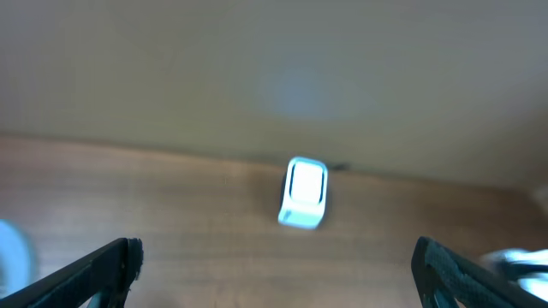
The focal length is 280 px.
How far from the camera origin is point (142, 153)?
0.633 meters

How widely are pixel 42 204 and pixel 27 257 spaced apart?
381mm

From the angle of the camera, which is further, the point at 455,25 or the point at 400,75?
the point at 400,75

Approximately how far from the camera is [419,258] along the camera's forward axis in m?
0.091

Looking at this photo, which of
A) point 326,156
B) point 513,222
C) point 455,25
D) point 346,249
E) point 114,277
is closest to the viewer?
point 114,277

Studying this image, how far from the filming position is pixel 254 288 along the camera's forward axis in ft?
1.645

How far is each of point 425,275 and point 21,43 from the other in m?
0.615

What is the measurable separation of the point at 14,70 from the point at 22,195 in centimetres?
22.6

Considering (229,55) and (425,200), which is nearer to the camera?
(229,55)

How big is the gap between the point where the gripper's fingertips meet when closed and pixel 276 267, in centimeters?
47.7

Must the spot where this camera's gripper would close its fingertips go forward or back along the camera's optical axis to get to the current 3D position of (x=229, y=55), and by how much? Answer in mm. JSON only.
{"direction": "forward", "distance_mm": 385}

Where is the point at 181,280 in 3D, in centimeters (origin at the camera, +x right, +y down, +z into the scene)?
(-16.3, 22.0, 48.3)

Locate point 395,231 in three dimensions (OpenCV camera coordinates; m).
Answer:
(0.288, 0.183, 0.658)

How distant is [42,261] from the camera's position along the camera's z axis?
0.451 m

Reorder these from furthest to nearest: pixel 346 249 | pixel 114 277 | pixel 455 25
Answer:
pixel 346 249 → pixel 455 25 → pixel 114 277

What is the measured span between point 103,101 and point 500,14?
0.717 meters

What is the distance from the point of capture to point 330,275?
0.551 m

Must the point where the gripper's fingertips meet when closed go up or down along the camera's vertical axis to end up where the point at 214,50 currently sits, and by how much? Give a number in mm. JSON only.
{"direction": "up", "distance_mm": 211}

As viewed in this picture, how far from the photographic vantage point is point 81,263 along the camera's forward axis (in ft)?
0.243

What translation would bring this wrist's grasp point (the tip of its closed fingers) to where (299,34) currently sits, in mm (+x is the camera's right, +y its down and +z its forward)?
(42, -232, 362)

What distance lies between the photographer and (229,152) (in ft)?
2.201

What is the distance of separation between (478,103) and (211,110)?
56.7 cm

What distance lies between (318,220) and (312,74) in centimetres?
29.4

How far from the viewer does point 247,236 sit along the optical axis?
1.849 feet

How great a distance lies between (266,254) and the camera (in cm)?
54.9

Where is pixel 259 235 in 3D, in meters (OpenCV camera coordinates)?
(-0.031, 0.167, 0.571)

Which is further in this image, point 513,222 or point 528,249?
point 513,222
